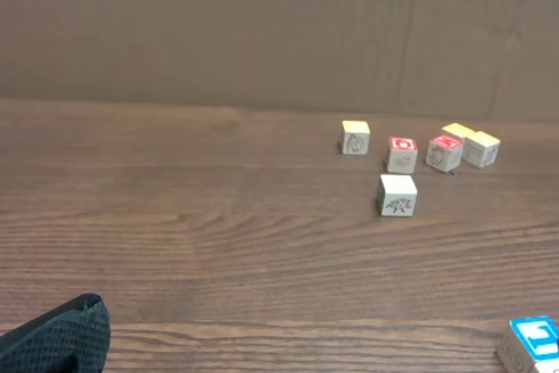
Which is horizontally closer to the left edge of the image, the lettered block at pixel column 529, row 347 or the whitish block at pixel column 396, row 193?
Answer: The whitish block.
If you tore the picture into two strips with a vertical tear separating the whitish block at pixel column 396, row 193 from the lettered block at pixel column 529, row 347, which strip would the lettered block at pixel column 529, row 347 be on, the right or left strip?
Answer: Right.
